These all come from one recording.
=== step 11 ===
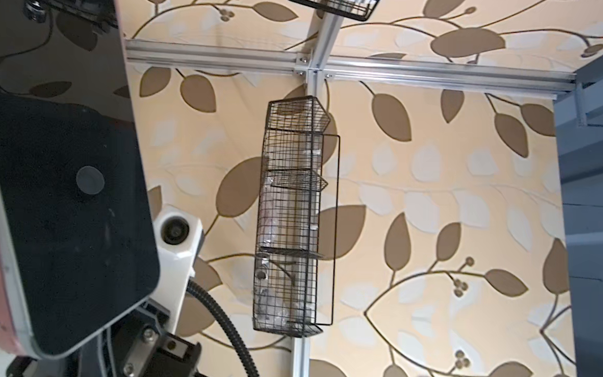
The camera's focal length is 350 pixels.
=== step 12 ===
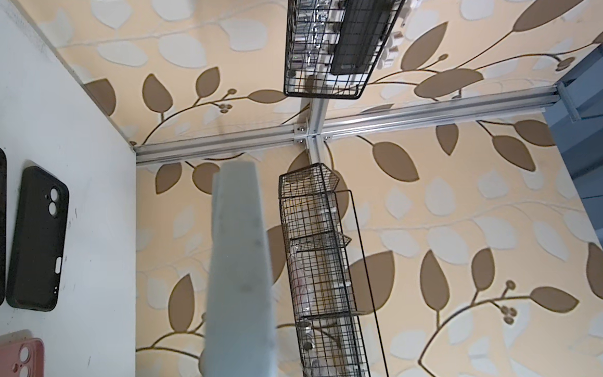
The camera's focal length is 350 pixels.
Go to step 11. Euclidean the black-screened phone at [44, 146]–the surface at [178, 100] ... 672 mm.
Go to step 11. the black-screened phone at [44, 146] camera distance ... 115 mm.
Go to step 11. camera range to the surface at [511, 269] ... 778 mm.
